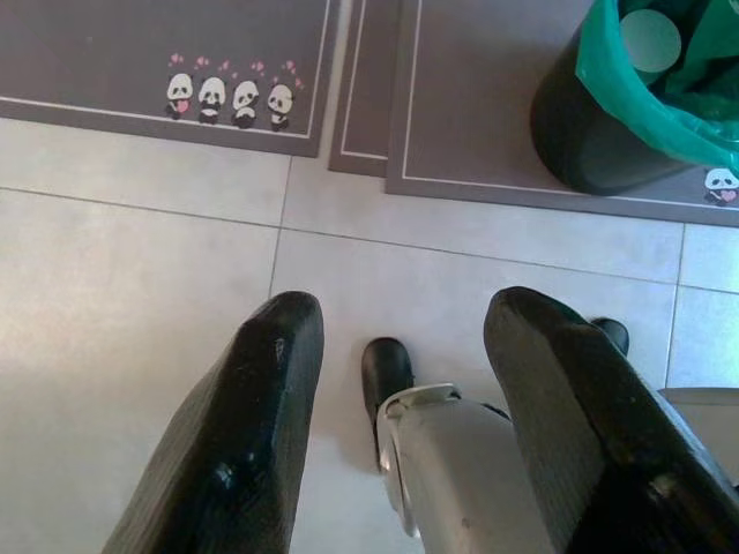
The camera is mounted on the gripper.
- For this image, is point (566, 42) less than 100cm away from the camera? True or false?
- True
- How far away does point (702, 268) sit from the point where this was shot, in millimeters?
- The depth is 658mm.
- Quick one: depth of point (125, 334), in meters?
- About 0.658m from the camera.
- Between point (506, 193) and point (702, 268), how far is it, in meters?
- Around 0.300m, point to point.
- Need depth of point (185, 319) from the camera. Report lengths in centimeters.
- It's roughly 65.8cm from the lens.
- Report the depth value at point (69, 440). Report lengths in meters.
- That's 0.655m.
